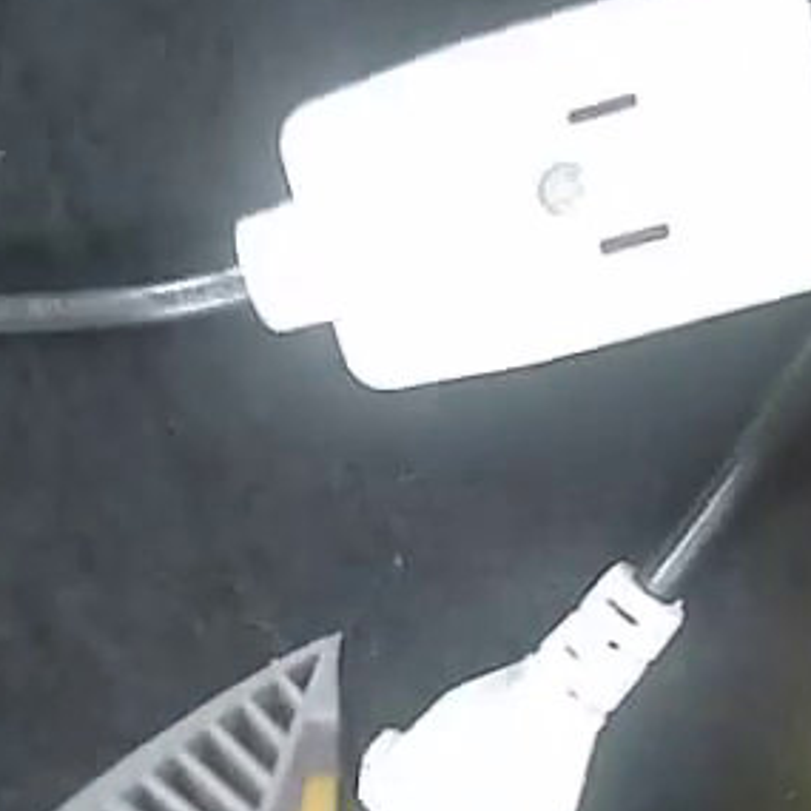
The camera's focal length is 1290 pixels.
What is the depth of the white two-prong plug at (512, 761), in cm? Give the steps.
Physical size ~ 1.9 cm
Edges: (423, 716), (578, 795)
Size in the image = sqrt((578 - 423)**2 + (795 - 716)**2) = 174 px
Depth = focal length * physical size / size in the image = 1290 * 1.9 / 174 = 14.1 cm
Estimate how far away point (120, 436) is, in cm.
13.9
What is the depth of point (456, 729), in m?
0.138
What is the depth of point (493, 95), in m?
0.112
